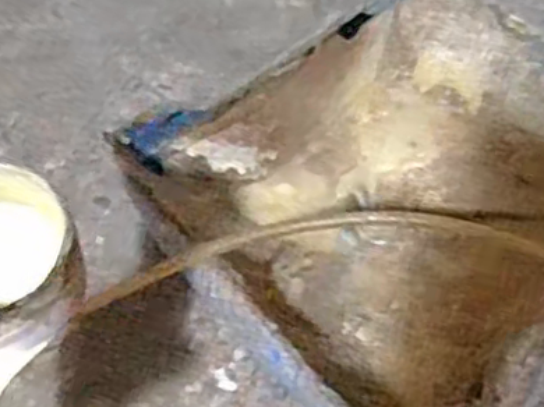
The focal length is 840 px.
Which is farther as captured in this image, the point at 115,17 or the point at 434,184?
the point at 115,17

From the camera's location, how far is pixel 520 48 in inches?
30.57

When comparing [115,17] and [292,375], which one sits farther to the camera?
[115,17]

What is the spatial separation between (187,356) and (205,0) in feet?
1.428

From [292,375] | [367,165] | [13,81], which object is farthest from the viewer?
[13,81]

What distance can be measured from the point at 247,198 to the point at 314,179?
6.8cm

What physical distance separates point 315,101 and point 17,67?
0.358 m

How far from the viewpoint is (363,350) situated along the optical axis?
70.0cm

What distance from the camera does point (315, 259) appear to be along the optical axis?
766mm

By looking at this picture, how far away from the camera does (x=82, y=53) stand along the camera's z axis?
0.953 meters

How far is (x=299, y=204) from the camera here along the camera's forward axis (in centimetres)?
80.6

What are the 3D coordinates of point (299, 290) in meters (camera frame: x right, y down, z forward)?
(0.024, 0.076, 0.728)

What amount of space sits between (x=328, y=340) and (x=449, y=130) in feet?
0.876

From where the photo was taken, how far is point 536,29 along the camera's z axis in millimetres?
905

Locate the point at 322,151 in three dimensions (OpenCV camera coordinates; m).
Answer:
(0.050, -0.051, 0.824)

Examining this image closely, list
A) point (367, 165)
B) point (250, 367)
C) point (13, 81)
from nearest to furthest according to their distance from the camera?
point (250, 367)
point (367, 165)
point (13, 81)

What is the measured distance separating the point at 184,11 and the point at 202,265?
433 mm

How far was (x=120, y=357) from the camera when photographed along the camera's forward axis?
75.6cm

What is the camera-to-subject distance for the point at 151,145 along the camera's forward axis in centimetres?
76.6

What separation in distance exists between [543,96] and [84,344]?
47.5 centimetres

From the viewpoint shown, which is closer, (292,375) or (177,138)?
(292,375)

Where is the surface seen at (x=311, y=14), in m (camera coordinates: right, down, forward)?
(0.046, -0.214, 0.952)

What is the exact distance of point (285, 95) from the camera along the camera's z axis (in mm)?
781
